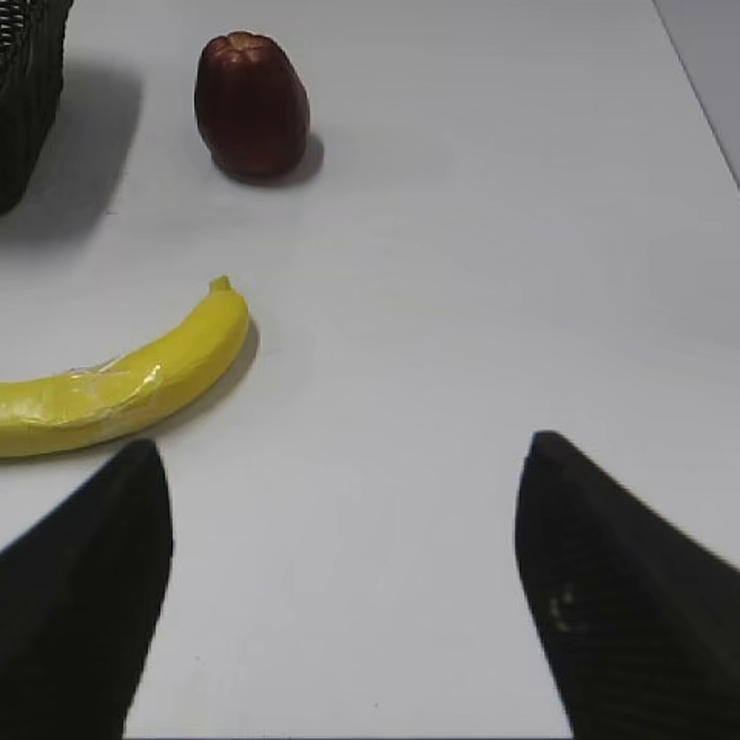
For the dark red fruit near (253, 105) to be deleted by the crop, which half of the frame should be trimmed off, right or left?
(A) right
(B) left
B

Assuming x increases rightward, does the dark red fruit near (253, 105) have a larger x-coordinate than the image's centre pixel?
(A) no
(B) yes
A

When the gripper slides sideways to push the banana, which side of the gripper leads, left or right, from the camera's view?
(A) left
(B) right
A

Which side should I shove the banana from, left or right, so it slides out of the frame across the closer side edge?
(A) right
(B) left
A

If the photo were flipped upside down, which of the dark red fruit near (253, 105) or the banana would end up nearer the top edge?
(A) the dark red fruit
(B) the banana
B

